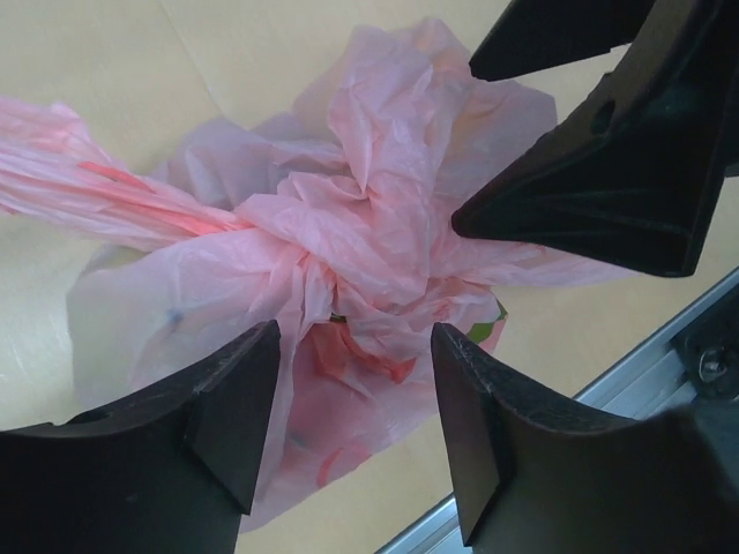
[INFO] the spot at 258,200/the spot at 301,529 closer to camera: The spot at 258,200.
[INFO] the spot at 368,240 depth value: 0.159 meters.
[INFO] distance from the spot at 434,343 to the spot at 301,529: 0.176 meters.
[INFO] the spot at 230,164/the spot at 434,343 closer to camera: The spot at 434,343.
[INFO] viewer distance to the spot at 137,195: 0.165 meters.
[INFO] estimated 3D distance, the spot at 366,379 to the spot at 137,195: 0.111 meters.
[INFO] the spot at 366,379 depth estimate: 0.181 meters.
